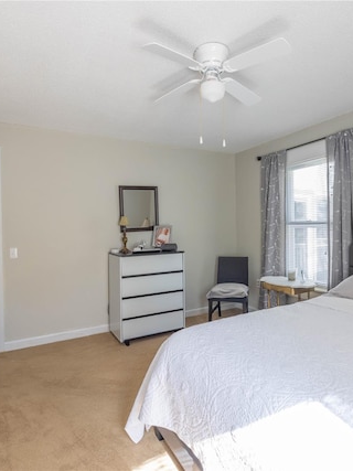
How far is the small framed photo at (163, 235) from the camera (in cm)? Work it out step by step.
Edge pixels: (160, 225), (160, 247)
Physical size ≈ 28.9 cm
Apparent size = 247 - 225 = 22 px
Focal length ≈ 300 px
Distance from the camera = focal length × physical size / apparent size = 300 × 28.9 / 22 = 394.1 cm
